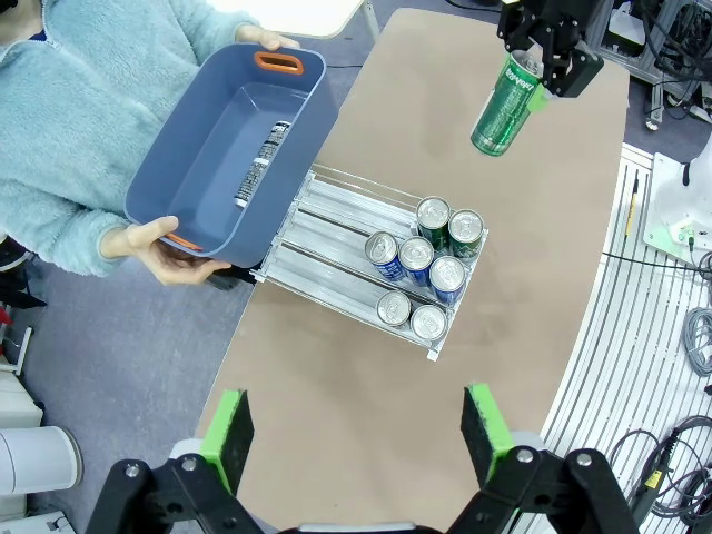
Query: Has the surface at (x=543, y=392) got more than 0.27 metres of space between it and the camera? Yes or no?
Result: yes
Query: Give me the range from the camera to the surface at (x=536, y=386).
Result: 0.619 metres
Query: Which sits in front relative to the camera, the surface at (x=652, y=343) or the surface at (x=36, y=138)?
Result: the surface at (x=36, y=138)
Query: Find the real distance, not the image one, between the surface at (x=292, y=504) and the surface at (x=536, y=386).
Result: 0.497 metres
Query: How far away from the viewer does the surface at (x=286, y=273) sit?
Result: 0.761 metres
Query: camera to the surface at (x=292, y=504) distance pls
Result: 0.666 metres
